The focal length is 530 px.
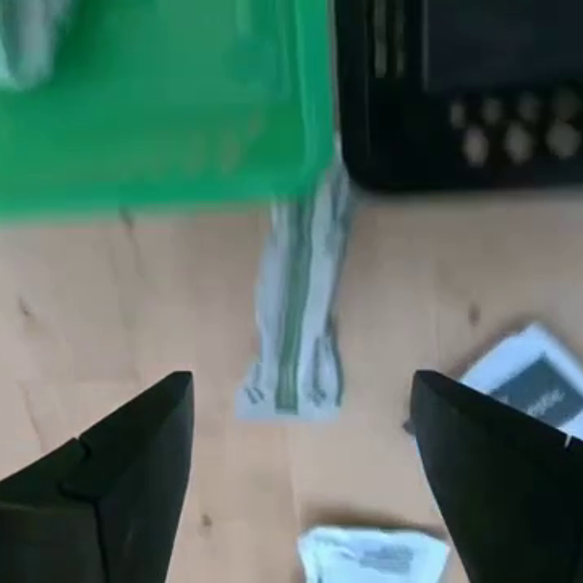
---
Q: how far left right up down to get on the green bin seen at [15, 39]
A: I'd say 67 millimeters left and 71 millimeters up.
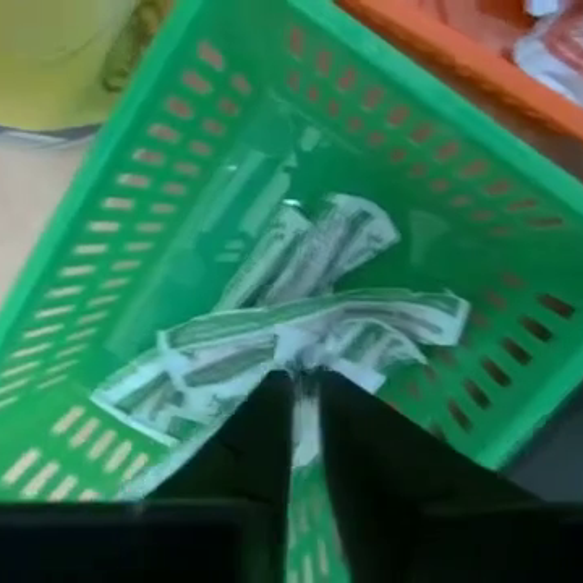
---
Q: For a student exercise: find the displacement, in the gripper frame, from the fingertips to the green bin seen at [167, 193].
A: 35 millimeters left, 32 millimeters up and 55 millimeters forward in the gripper frame.
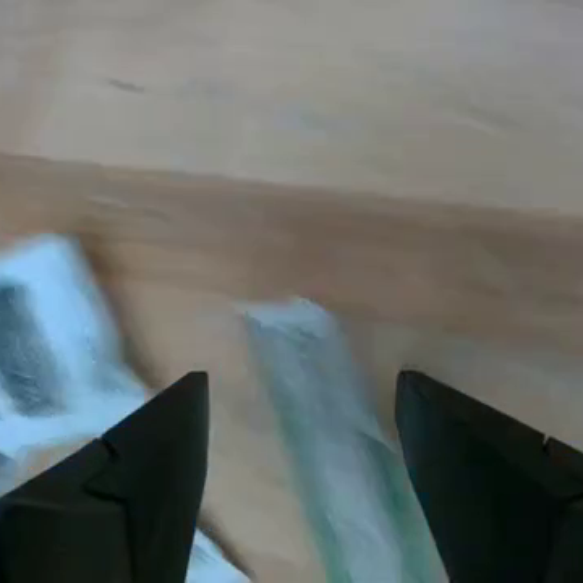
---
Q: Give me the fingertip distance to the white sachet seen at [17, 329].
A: 73 millimeters.
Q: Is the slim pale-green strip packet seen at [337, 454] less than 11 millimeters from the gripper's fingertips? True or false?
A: false
